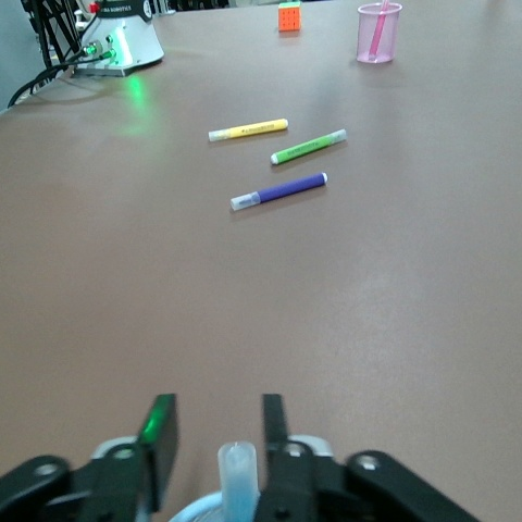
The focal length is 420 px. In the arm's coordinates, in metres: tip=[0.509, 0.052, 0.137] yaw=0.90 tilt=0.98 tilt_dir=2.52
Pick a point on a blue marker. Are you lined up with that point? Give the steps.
Blue marker: pixel (273, 193)
Where the gripper would land, going straight down: (229, 457)
Offset right in the picture: about 0.041 m
Offset up in the picture: about 0.377 m
Picture right, in the arm's axes = (cos(yaw), sin(yaw)) = (cos(0.90), sin(0.90)) = (0.622, 0.783)
Picture up, in the arm's axes = (-sin(yaw), cos(yaw)) = (-0.783, 0.622)
Move = offset right * picture right + offset up * picture up = 0.041 * (0.622, 0.783) + 0.377 * (-0.783, 0.622) = (-0.270, 0.267) m
New position = tip + move = (0.509, 0.052) + (-0.270, 0.267) = (0.239, 0.319) m
Distance to move = sqrt((-0.270)^2 + 0.267^2) = 0.380 m
Lined up (within 0.02 m)? 0.380 >= 0.02, so no
